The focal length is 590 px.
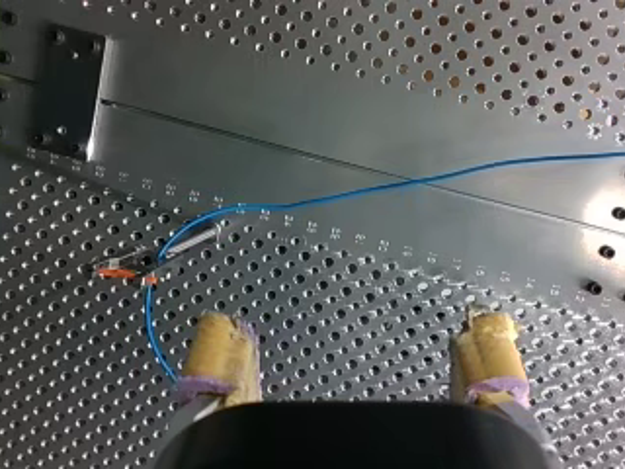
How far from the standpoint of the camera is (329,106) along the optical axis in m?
0.46

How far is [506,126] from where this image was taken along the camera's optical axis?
44.0 centimetres

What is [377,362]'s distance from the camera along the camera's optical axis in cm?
48.5

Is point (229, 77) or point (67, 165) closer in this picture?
point (229, 77)

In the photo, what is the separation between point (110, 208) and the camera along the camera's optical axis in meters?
0.50

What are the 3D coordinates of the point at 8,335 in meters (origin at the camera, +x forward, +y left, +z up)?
(0.530, 0.264, -0.088)

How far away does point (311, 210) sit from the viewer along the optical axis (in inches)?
18.63

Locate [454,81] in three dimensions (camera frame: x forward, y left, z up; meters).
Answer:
(0.441, -0.107, 0.115)

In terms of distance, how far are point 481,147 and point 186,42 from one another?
0.24 meters

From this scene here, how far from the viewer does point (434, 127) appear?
1.471 ft

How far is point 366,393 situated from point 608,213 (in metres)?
0.24

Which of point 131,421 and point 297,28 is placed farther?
point 131,421

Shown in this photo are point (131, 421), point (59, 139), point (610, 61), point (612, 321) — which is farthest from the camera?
point (131, 421)

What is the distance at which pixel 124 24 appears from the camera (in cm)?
47.2

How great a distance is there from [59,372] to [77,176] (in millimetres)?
173

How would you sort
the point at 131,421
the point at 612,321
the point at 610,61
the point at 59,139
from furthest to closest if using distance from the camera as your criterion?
the point at 131,421 > the point at 59,139 > the point at 612,321 > the point at 610,61

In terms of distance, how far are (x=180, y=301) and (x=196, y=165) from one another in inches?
4.55

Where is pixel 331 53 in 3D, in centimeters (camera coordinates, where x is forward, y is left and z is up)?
(45.1, -1.4, 13.7)

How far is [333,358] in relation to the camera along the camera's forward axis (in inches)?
19.46

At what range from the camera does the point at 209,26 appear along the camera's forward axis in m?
0.46

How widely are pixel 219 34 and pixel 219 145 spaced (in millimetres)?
84

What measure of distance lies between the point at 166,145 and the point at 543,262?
313mm

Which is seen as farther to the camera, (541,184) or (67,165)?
(67,165)
